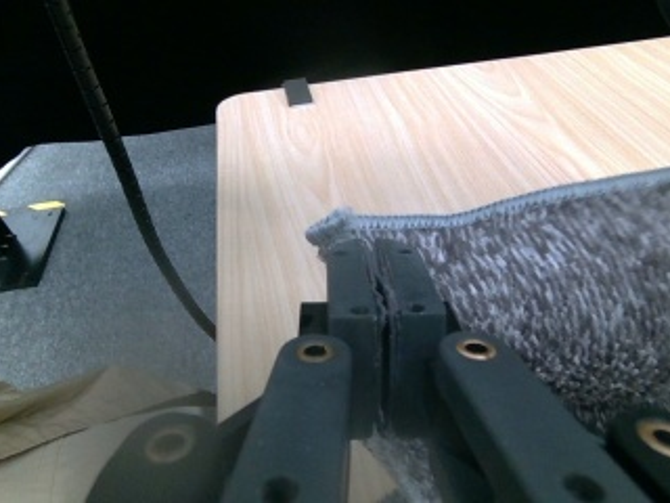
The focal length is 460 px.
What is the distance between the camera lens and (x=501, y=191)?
29.6cm

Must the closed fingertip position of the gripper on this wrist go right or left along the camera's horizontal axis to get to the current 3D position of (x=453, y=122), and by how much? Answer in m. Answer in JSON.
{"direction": "right", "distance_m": 0.085}

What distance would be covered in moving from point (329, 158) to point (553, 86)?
21.2 centimetres

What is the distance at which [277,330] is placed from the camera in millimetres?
228

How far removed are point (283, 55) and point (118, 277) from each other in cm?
71.0

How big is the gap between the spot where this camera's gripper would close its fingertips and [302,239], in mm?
163

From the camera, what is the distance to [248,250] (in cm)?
27.0

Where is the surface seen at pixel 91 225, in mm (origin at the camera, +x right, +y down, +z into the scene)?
(-719, -77, 1328)

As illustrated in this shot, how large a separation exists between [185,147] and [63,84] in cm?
42.1

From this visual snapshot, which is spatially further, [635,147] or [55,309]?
[55,309]

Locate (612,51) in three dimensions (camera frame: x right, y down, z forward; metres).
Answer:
(0.264, -0.190, 0.432)

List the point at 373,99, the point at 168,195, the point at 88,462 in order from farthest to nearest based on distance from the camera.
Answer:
the point at 168,195 → the point at 373,99 → the point at 88,462

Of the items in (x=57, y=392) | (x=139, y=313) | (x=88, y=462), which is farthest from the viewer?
(x=139, y=313)

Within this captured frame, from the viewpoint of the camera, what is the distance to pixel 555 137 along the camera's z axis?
1.101 ft

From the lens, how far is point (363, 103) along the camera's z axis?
1.270 ft

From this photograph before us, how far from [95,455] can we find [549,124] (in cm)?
37.7

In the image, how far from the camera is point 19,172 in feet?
5.059

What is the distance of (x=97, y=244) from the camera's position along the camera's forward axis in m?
1.269

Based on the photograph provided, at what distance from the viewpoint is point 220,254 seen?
268mm

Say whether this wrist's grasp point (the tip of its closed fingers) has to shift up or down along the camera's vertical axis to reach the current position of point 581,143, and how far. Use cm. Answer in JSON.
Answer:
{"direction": "up", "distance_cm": 8.4}

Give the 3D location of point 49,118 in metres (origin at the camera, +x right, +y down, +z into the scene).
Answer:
(-0.836, -0.389, 1.313)

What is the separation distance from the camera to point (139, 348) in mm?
1020

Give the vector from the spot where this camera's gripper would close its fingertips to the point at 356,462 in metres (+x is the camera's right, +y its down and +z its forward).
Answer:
(0.001, 0.078, 0.070)

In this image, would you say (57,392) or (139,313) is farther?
(139,313)

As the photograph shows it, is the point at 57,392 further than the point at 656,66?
No

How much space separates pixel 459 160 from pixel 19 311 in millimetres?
1193

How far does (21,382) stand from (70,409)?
2.812 feet
